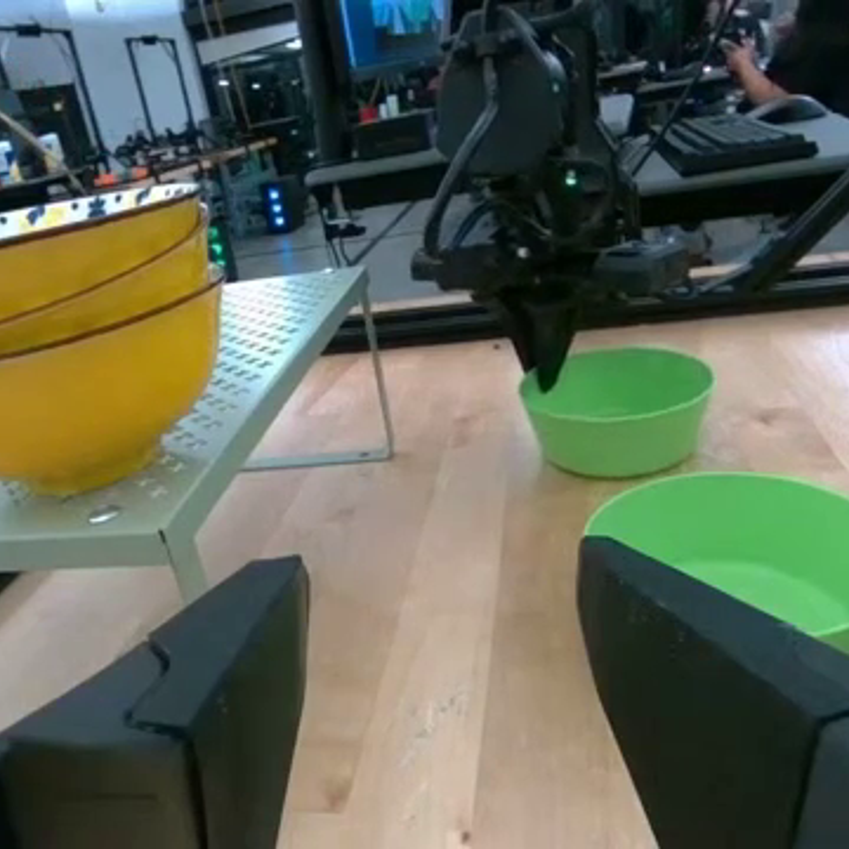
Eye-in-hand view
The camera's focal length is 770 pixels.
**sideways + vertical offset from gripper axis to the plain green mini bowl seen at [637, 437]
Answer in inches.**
6 in right, 4 in down.

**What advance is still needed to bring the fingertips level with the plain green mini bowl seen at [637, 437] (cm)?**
~32 cm.

